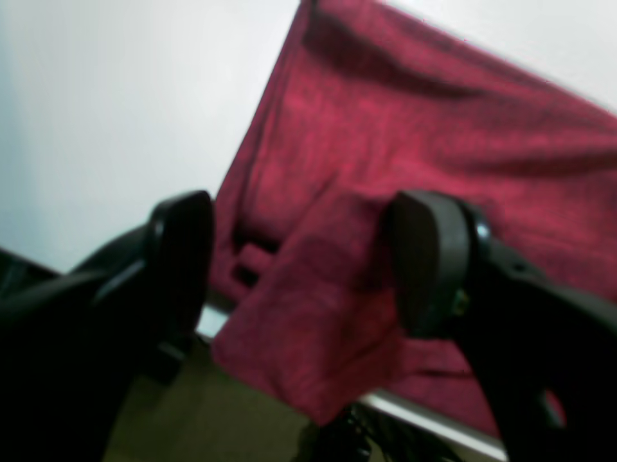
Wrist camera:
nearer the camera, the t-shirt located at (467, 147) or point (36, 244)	point (36, 244)
